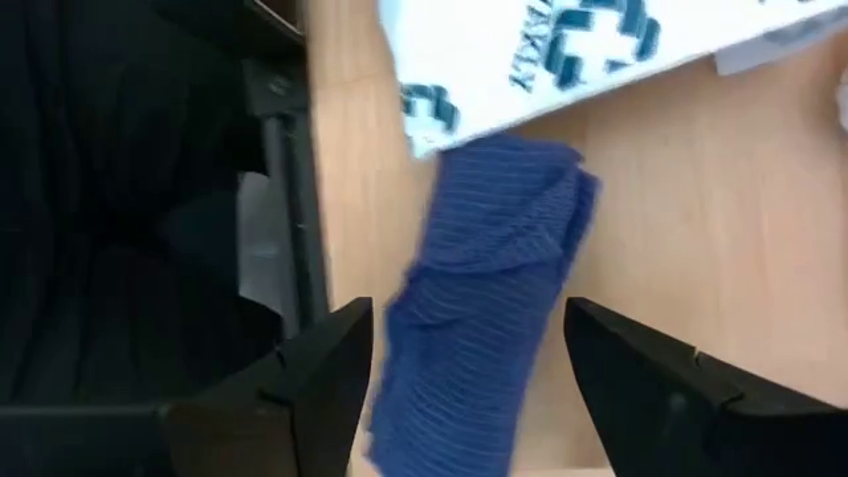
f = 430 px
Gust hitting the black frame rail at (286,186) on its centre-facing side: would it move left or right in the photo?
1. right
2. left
2
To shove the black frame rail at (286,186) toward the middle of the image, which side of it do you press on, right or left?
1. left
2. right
1
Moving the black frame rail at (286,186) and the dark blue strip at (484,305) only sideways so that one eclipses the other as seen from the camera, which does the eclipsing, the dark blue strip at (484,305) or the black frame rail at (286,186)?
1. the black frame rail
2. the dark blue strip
2
